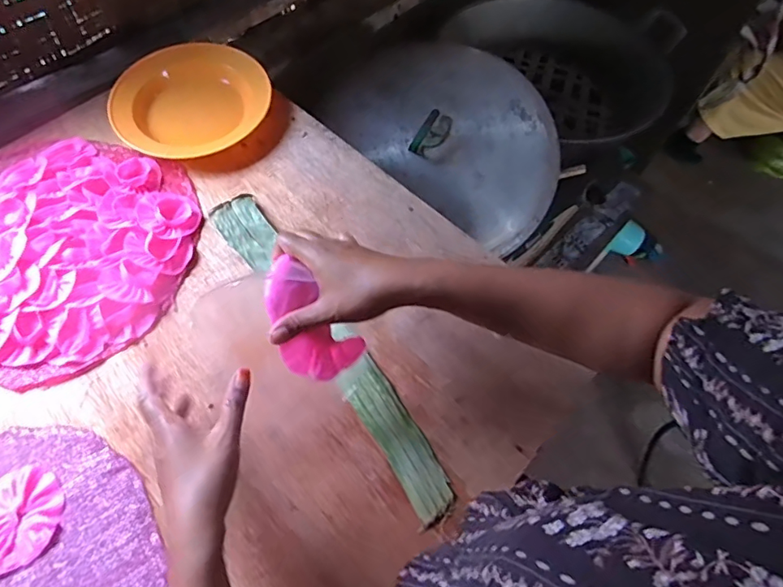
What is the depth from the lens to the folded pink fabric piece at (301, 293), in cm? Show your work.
Edge pixels: (271, 264), (351, 365)
Real span across the view ≈ 11.4 cm
Span in the image = √((351 − 271)² + (365 − 264)²) = 129 px
Focal length ≈ 510 px
Depth = focal length × real span / span in the image = 510 × 11.4 / 129 = 45.1 cm
